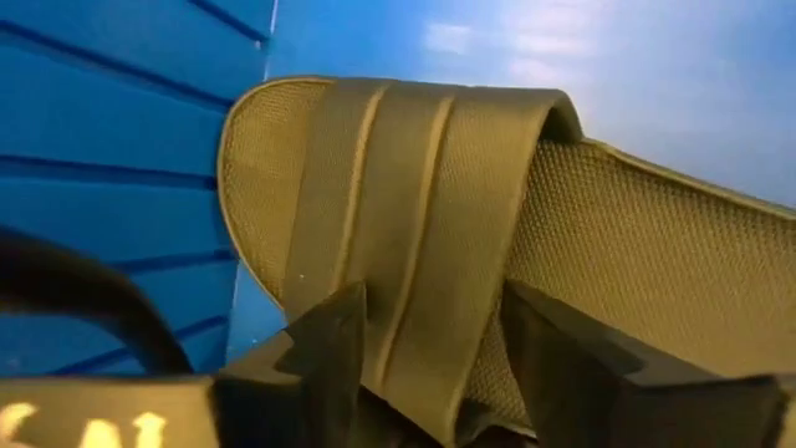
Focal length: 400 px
Work out where to send the fingers, relative to themselves, to reach the strap located at [423, 212].
Left: 0.2 inches / up: 0.9 inches / forward: 0.3 inches
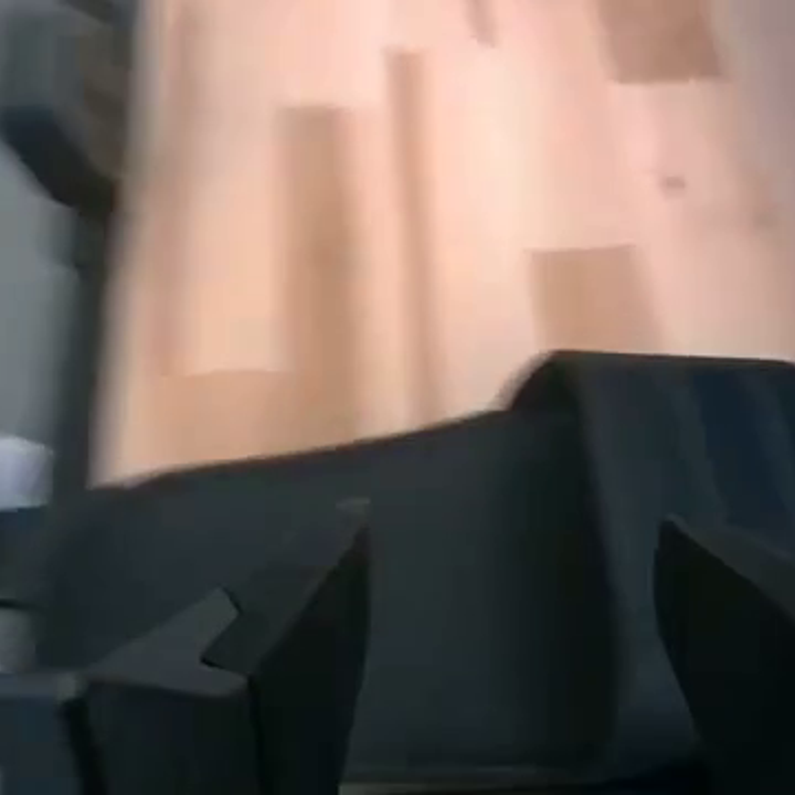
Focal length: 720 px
Work out where to send the fingers, relative to themselves, to reach the black slide located at [621, 531].
Right: 1.1 inches / down: 0.9 inches / forward: 1.4 inches
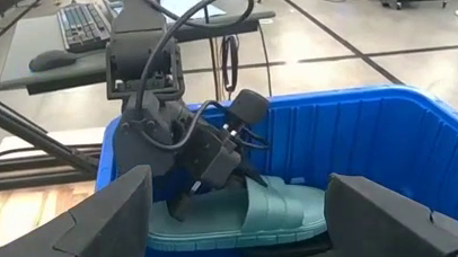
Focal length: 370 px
Work out where to send the fingers, relative to themselves, to reach the slide located at [263, 214].
Right: 2.6 inches / down: 8.8 inches / forward: 11.5 inches
